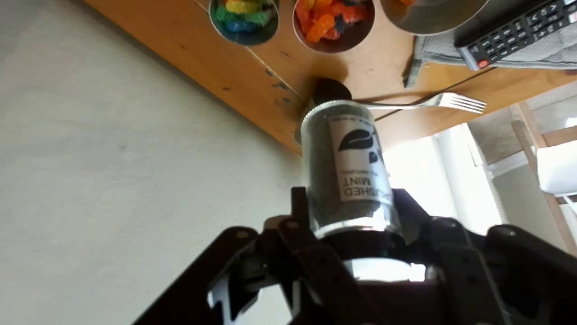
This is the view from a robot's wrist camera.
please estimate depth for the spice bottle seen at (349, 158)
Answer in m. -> 0.148
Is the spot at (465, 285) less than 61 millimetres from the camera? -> No.
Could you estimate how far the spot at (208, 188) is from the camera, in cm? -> 39.6
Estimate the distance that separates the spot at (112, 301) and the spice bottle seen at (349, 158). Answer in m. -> 0.252
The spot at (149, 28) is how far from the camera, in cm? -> 32.6
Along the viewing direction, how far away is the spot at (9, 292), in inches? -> 9.1
